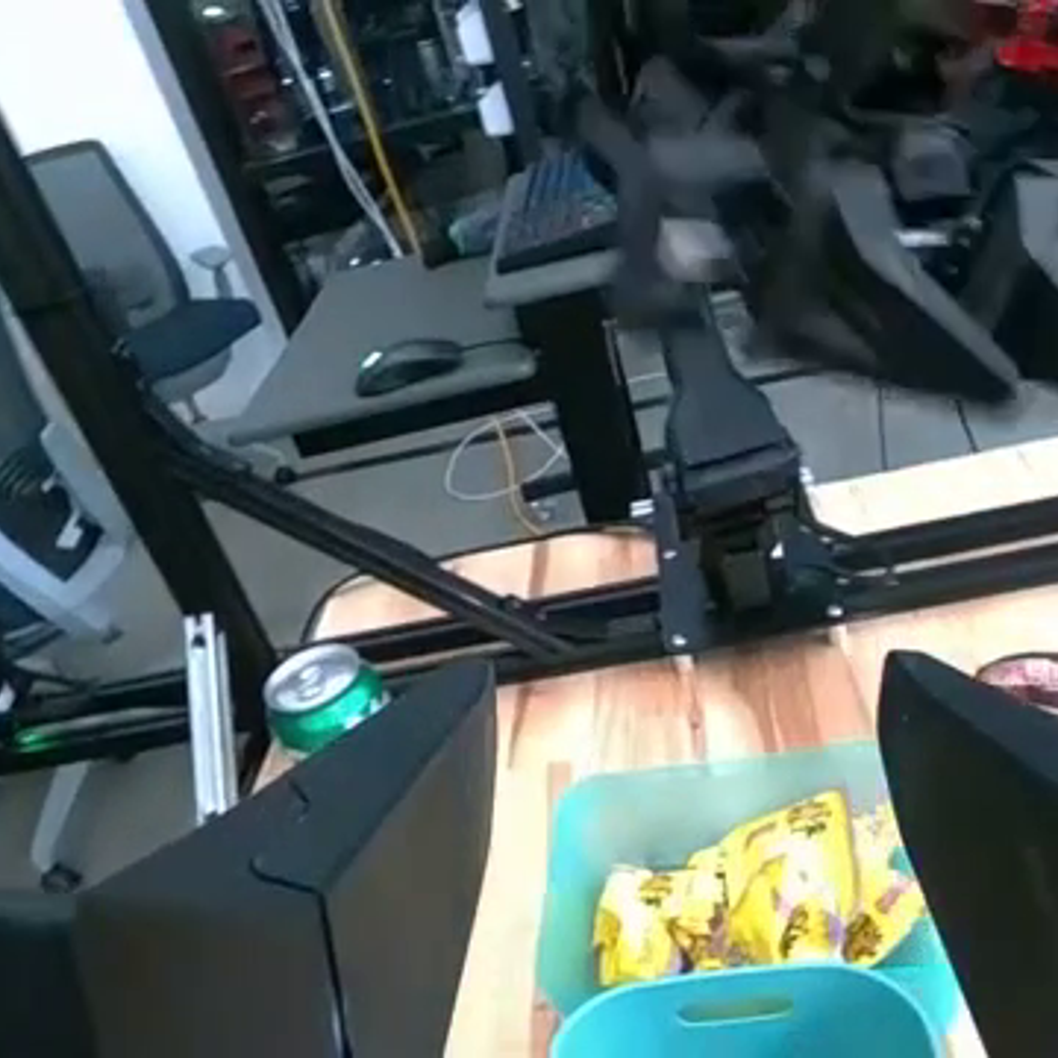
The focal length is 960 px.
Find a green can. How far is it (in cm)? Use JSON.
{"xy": [321, 689], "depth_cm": 52.6}
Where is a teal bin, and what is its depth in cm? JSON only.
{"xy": [774, 1012], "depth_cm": 38.0}
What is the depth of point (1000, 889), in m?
0.079
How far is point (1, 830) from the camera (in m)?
1.991
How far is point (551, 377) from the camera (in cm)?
105.8
